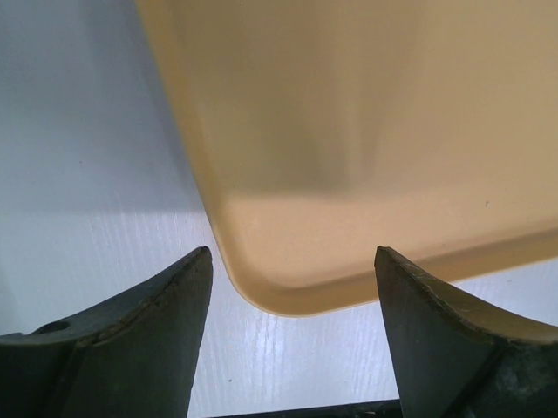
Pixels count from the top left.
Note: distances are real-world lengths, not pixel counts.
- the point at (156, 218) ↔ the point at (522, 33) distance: 6.7 inches.
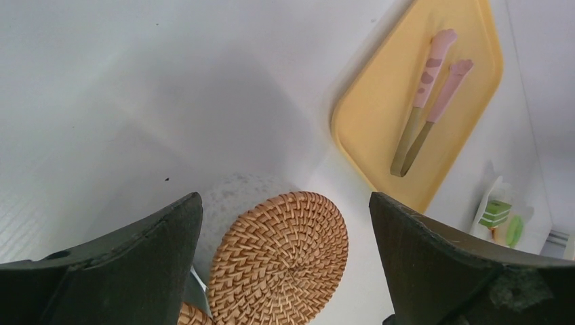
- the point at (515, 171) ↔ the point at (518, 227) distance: 4.4 inches.
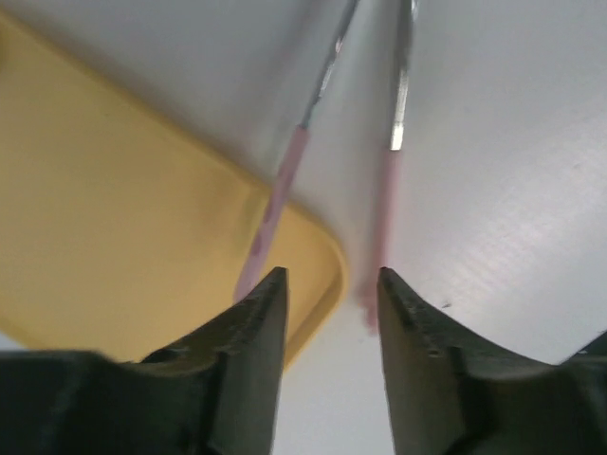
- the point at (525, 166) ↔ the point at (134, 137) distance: 7.9 inches.
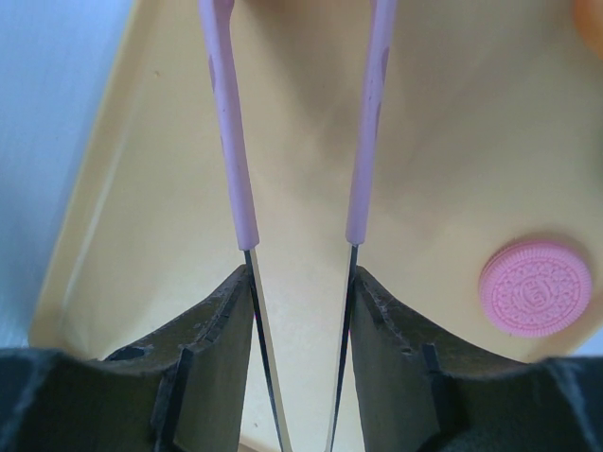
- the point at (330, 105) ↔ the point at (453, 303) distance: 4.1 inches.
